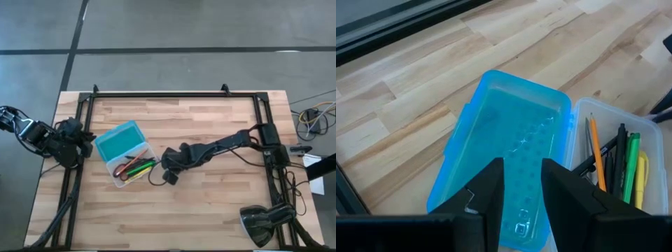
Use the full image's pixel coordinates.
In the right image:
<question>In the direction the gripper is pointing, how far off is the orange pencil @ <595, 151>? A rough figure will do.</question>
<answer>About 18 cm along the axis.</answer>
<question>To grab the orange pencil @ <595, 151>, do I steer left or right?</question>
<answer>It's right for the orange pencil @ <595, 151>.</answer>
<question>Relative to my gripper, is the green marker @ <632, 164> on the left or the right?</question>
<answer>I'm going with right.</answer>
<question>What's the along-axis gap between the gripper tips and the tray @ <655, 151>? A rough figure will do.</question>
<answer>Estimated 20 cm.</answer>
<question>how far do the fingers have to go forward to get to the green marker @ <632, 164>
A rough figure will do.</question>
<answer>That'd be 18 cm.</answer>
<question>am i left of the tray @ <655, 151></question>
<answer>Yes.</answer>
